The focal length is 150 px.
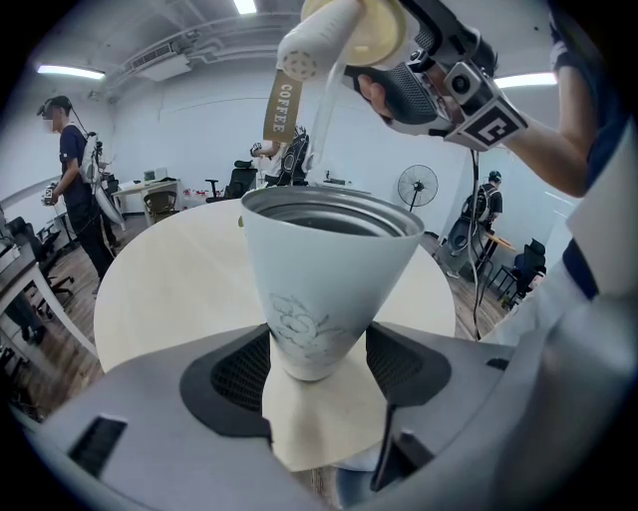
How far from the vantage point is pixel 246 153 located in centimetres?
217.8

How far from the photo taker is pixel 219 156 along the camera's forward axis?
2.104m

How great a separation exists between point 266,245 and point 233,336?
0.177 feet

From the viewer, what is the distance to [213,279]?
0.239m

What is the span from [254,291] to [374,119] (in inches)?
132.62

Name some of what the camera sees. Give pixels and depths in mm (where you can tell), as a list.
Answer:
- brown paper tag (282, 105)
- lid (344, 35)
- white bottle (324, 289): 45 mm
- white straw (324, 110)

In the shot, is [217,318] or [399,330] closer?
[399,330]

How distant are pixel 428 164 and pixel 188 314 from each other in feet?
13.182

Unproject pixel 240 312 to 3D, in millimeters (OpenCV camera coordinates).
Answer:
(-112, 88, 195)

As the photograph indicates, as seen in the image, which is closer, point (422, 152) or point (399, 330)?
point (399, 330)

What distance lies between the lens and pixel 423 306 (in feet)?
0.781

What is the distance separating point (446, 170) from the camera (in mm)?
2531

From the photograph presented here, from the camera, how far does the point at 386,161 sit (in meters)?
2.546

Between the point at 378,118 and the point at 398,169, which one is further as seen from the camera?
the point at 398,169

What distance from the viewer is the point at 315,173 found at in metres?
2.537

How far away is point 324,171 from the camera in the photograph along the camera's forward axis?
2540 millimetres

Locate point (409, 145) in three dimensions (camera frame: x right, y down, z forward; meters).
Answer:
(1.839, -2.169, 2.389)

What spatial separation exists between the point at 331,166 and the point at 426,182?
1.814m
